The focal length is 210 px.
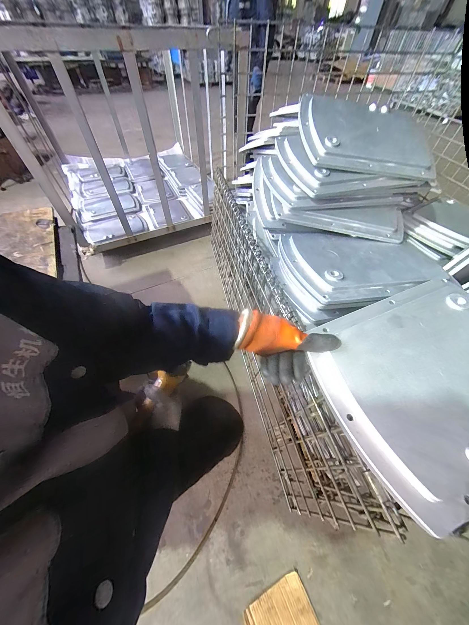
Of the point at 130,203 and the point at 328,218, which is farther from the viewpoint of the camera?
the point at 130,203

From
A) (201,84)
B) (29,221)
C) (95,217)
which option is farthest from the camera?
(95,217)

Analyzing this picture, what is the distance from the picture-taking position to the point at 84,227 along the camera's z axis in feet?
4.829

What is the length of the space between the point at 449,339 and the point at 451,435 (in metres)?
0.157

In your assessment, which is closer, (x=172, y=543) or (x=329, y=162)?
(x=329, y=162)

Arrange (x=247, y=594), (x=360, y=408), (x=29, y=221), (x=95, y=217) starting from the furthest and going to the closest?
(x=95, y=217) → (x=29, y=221) → (x=247, y=594) → (x=360, y=408)

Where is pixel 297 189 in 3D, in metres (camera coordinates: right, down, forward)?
(0.161, -0.313, 0.547)

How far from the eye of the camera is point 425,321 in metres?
0.370

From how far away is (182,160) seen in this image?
1892 millimetres

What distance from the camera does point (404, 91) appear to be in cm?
82.9

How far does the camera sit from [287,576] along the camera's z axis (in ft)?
2.022

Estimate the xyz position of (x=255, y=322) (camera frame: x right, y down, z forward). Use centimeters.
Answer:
(3.2, 1.6, 33.4)

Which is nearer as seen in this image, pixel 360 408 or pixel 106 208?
pixel 360 408

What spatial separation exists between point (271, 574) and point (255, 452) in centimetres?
29.6

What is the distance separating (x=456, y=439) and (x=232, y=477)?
0.673 meters

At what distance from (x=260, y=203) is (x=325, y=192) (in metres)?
0.189

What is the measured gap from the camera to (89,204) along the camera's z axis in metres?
1.551

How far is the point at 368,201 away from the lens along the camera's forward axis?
1.821 ft

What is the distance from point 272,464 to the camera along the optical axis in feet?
2.539

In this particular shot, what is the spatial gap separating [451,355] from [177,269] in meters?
1.311

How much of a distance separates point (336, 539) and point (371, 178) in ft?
3.424

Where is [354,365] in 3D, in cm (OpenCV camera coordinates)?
(18.1, 7.9, 32.2)

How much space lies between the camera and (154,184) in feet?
5.617
